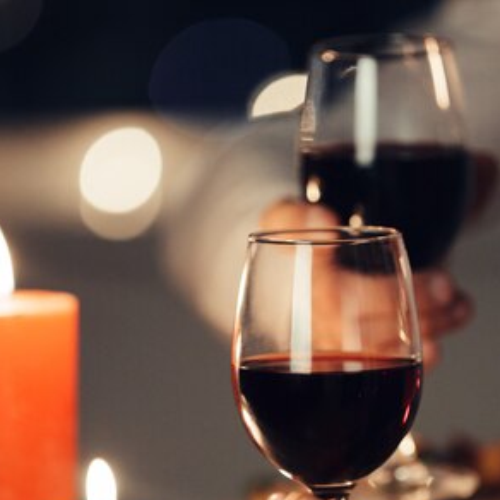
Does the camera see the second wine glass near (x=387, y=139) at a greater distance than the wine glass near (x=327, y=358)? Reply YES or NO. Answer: YES
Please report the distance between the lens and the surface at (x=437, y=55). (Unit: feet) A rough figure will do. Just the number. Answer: 4
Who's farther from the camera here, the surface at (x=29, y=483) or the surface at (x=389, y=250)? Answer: surface at (x=29, y=483)
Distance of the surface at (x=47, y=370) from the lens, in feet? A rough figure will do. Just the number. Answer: 4
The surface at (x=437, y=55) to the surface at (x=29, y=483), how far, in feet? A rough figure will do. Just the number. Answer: 1
